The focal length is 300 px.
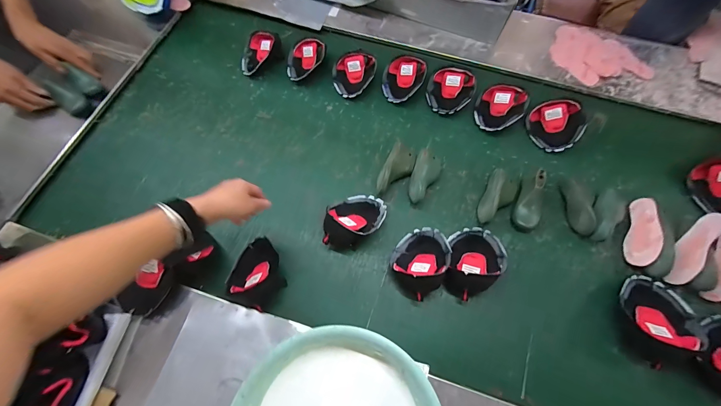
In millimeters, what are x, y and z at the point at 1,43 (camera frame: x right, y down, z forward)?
(-1025, -454, 870)

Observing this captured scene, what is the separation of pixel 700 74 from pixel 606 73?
241 millimetres

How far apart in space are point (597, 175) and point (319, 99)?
0.71 m

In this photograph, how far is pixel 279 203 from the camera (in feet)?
2.29

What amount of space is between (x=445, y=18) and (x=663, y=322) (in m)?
0.86

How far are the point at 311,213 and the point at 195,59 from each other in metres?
0.58

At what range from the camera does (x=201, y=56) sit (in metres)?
0.86

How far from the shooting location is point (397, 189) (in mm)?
714

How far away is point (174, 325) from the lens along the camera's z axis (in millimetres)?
579

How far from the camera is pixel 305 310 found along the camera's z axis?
61.4 cm

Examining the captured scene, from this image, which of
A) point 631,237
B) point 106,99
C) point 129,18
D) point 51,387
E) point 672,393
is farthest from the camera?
point 129,18

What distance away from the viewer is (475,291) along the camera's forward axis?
0.60m

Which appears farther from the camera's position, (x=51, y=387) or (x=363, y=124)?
(x=363, y=124)

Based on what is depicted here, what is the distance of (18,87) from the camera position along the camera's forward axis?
28.12 inches

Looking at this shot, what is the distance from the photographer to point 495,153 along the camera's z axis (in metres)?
0.76

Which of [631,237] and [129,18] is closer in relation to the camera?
[631,237]

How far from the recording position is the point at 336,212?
67.5cm

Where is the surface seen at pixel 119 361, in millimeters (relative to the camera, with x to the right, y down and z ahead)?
(-435, 286, 549)

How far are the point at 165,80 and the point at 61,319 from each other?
0.73 metres

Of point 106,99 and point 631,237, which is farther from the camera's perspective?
point 106,99

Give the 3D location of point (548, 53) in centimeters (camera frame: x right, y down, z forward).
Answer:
(51.9, -41.2, 84.1)

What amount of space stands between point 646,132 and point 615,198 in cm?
25.0

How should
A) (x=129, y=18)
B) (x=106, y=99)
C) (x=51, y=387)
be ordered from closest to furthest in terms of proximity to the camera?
(x=51, y=387)
(x=106, y=99)
(x=129, y=18)
